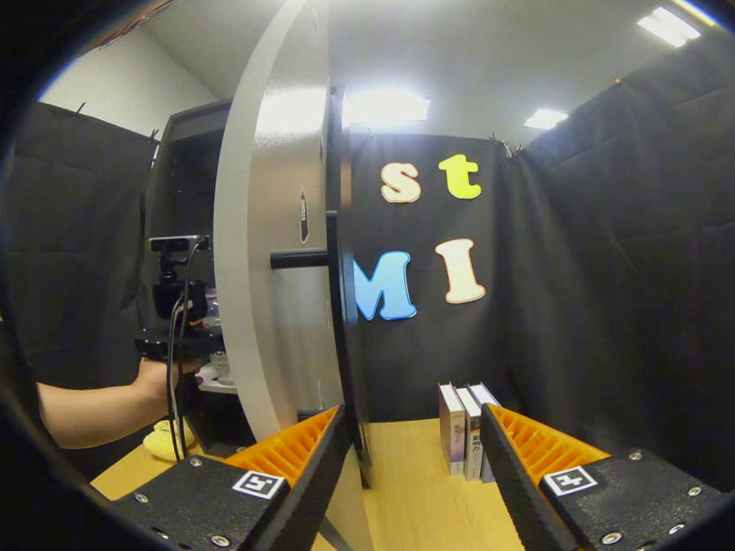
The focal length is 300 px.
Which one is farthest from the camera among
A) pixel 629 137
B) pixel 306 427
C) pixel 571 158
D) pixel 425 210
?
pixel 425 210

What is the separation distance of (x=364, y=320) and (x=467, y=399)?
0.575 metres

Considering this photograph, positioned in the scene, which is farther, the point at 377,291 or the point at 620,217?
the point at 377,291

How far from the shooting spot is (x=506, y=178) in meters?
1.326

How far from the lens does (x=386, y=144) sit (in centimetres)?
149.9

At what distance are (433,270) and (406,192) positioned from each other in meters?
0.476

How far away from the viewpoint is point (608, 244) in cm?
72.0

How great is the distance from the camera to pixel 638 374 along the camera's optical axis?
0.541 m

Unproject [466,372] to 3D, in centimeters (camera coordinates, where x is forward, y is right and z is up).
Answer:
(96.1, 35.0, -40.3)

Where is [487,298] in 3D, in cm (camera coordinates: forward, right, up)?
(107.3, 46.9, -10.2)

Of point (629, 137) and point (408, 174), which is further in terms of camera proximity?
point (408, 174)

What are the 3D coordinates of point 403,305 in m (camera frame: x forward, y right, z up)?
(1.061, 0.132, -0.125)

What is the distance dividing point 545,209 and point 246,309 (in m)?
1.272

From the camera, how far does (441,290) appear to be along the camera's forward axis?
42.79 inches

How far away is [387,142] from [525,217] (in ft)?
2.948

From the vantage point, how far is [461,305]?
3.479 ft

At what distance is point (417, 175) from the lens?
1.387m

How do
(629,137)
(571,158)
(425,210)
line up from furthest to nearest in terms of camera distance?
(425,210) → (571,158) → (629,137)

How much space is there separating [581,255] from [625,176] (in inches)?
14.79

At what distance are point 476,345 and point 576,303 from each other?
0.413 metres

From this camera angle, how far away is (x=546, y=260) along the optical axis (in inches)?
38.90

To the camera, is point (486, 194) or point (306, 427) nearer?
point (306, 427)

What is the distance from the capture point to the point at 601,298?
732 millimetres
